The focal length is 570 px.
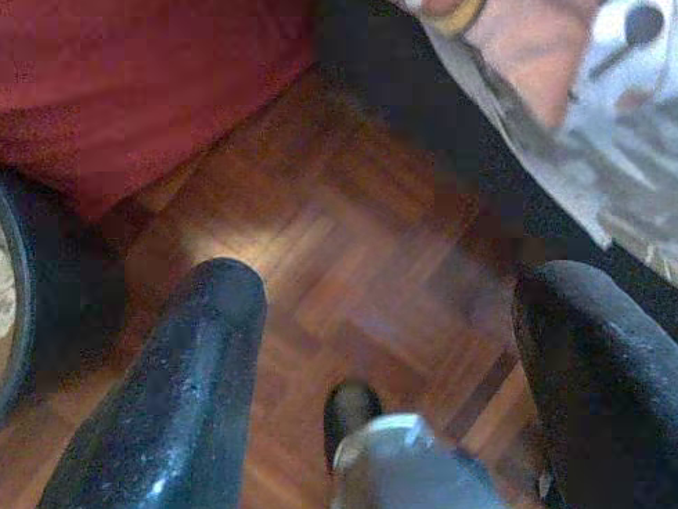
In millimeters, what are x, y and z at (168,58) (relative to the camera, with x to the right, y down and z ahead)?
(-138, -157, 447)

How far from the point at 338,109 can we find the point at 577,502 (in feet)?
2.041

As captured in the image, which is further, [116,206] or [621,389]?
[116,206]

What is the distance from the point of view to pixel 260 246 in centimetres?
66.7

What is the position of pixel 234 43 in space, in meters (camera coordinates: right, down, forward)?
(-0.094, -0.188, 0.497)

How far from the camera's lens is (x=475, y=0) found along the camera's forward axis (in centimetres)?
29.3

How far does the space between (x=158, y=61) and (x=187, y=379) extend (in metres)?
0.431

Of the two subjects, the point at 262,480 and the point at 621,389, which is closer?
the point at 621,389

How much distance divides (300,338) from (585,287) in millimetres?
592

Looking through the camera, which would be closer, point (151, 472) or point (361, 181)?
point (151, 472)

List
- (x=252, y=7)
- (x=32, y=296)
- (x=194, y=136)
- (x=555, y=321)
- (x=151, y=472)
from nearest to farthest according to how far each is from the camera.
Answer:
1. (x=151, y=472)
2. (x=555, y=321)
3. (x=32, y=296)
4. (x=252, y=7)
5. (x=194, y=136)

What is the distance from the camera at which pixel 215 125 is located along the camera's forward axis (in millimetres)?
594

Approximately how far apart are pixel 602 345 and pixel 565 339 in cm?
1.0

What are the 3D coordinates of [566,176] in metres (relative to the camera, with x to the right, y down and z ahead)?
(0.177, -0.061, 0.432)

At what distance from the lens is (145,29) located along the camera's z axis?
1.327 feet

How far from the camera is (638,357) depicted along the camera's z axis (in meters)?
0.068

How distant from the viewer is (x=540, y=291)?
3.70 inches

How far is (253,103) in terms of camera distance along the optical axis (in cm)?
60.8

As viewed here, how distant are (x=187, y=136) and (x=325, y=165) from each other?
166 millimetres

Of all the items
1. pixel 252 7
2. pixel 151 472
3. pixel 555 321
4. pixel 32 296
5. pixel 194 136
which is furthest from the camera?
pixel 194 136

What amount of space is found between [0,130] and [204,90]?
0.179 metres

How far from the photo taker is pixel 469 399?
654 millimetres

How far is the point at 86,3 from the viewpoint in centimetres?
35.2
